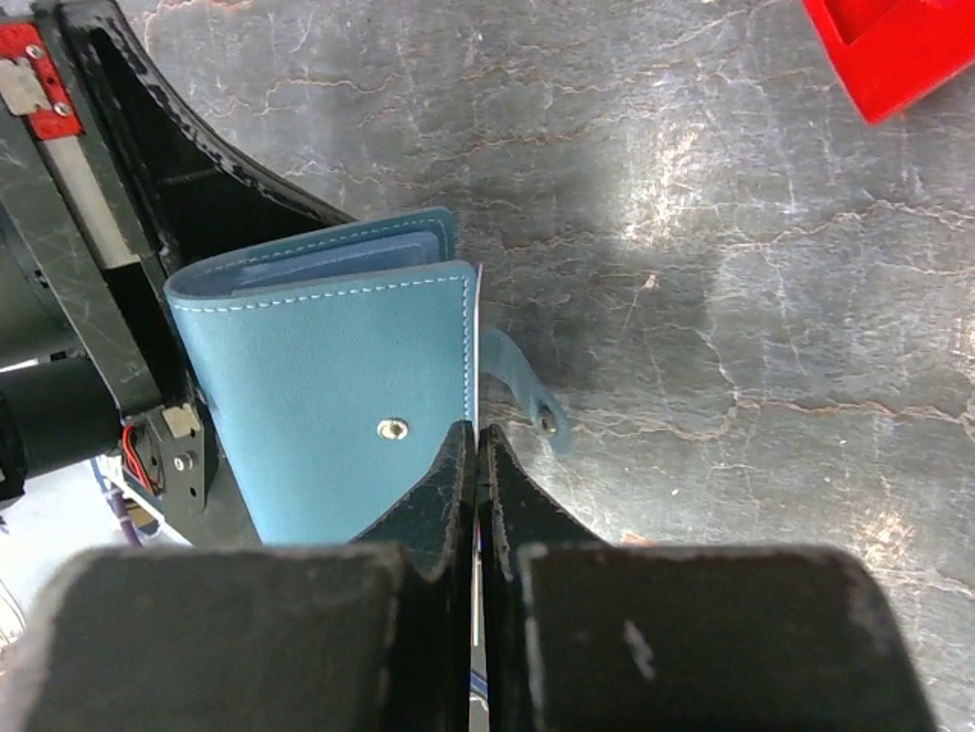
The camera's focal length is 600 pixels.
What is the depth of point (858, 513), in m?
0.161
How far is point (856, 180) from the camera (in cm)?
14.3
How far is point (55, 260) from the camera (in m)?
0.127
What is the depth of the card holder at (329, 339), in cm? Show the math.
True span ≈ 7.5 cm
Edges: (213, 420), (478, 337)
Apparent span = √((478 − 213)² + (420 − 337)²) = 278 px
Depth = focal length × true span / apparent span = 600 × 7.5 / 278 = 16.2 cm
